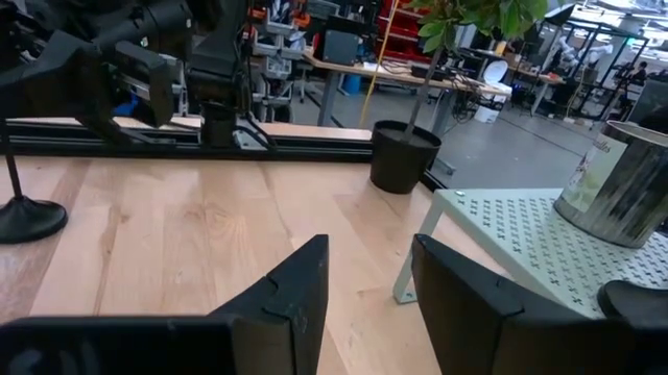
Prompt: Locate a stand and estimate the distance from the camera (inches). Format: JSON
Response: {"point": [522, 229], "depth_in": 10.6}

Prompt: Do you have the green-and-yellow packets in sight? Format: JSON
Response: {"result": false}

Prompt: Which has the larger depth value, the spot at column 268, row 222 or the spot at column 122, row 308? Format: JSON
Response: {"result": "spot at column 268, row 222"}

